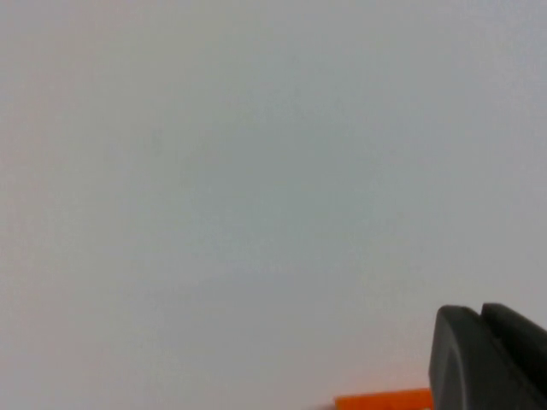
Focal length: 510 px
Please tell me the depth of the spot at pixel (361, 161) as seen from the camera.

Somewhere near 60.3cm.

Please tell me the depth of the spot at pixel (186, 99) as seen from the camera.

Somewhere near 57.5cm.

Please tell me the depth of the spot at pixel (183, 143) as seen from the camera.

Somewhere near 58.0cm.

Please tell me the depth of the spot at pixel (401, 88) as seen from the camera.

Somewhere near 60.1cm.

